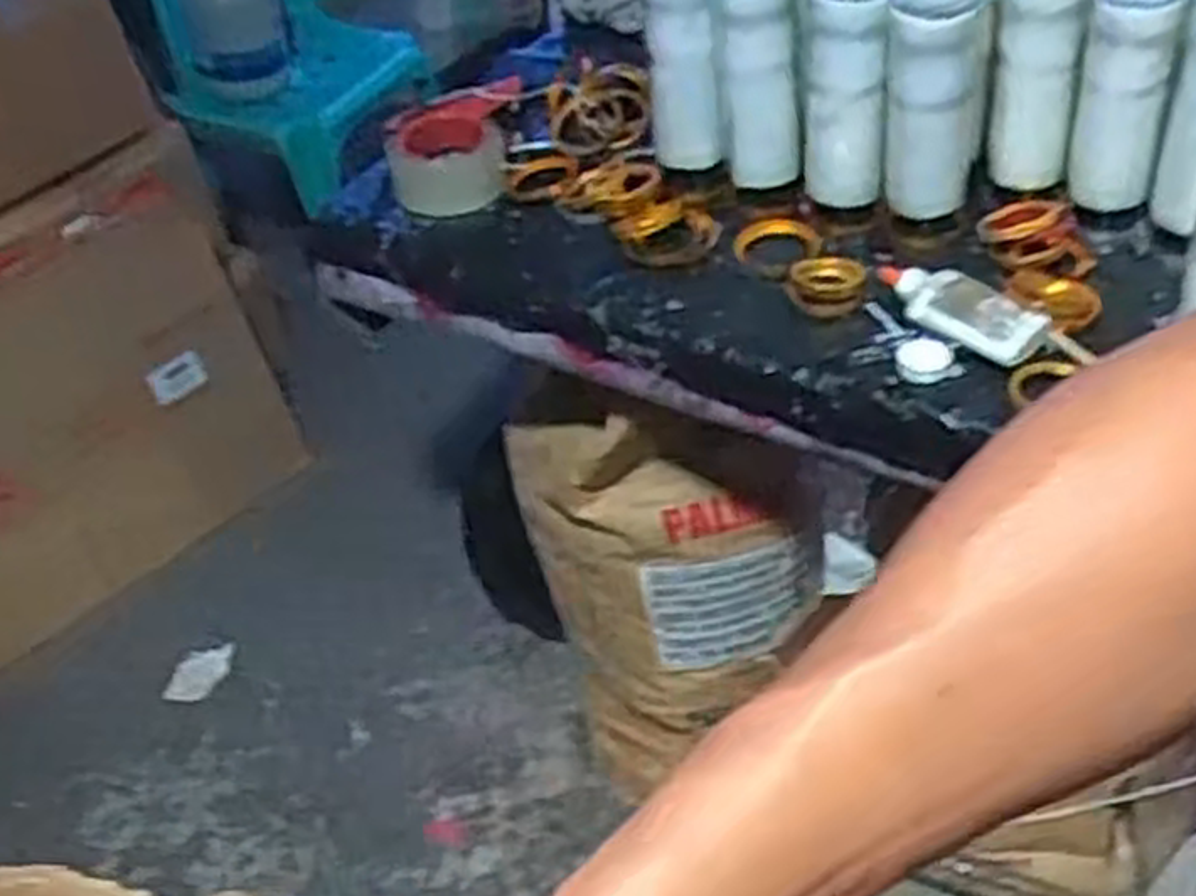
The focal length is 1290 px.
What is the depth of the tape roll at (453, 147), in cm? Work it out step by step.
Edges: (453, 91), (452, 217)
Physical span ≈ 11.9 cm
Span in the image = √((453 - 452)² + (217 - 91)²) = 126 px
Depth = focal length × physical span / span in the image = 1290 × 11.9 / 126 = 121.8 cm
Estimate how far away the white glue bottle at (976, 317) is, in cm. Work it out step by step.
Edges: (879, 269), (1041, 348)
Physical span ≈ 14.1 cm
Span in the image = √((1041 - 879)² + (348 - 269)²) = 180 px
Depth = focal length × physical span / span in the image = 1290 × 14.1 / 180 = 101.0 cm
